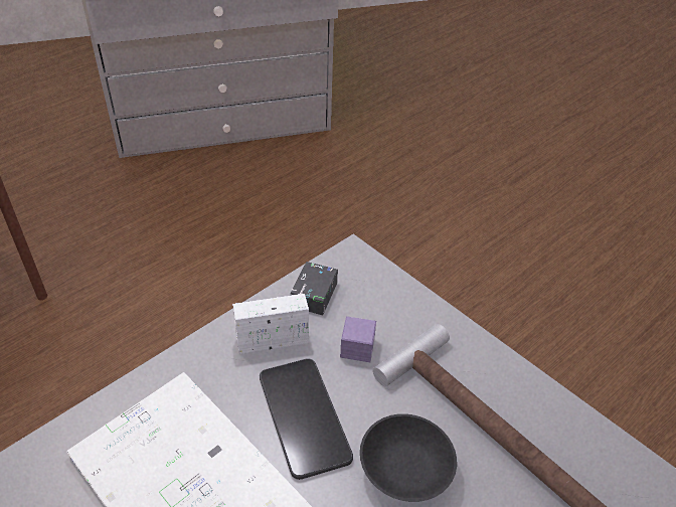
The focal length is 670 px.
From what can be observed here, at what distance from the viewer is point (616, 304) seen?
6.211 feet

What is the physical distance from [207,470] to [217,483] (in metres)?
0.020

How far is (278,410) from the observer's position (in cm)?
79.6

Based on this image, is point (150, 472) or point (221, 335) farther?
point (221, 335)

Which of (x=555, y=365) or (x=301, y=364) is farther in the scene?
(x=555, y=365)

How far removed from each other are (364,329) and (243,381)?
0.164 m

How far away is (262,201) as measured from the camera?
7.097 ft

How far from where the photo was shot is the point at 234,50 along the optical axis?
2.144 metres

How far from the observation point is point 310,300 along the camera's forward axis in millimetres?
902

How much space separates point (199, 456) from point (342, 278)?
335mm

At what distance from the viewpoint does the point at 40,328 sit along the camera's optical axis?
5.763 ft

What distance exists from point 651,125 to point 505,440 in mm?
2125

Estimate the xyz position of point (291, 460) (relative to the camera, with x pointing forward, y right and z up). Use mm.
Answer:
(751, -53, -231)

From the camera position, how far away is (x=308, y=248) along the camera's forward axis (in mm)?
2011

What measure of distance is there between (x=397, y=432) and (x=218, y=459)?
20.5 cm

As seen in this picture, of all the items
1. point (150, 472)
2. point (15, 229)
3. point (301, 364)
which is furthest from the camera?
point (15, 229)

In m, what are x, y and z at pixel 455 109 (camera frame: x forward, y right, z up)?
(2.589, 0.442, 0.548)

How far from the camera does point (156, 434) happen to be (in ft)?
2.497

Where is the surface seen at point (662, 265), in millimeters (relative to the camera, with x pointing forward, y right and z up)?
(2010, 935, -34)

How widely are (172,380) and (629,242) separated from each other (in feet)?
5.462

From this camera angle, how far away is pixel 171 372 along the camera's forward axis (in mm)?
839

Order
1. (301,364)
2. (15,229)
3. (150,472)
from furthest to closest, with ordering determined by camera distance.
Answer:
1. (15,229)
2. (301,364)
3. (150,472)

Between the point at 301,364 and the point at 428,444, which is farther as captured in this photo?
the point at 301,364
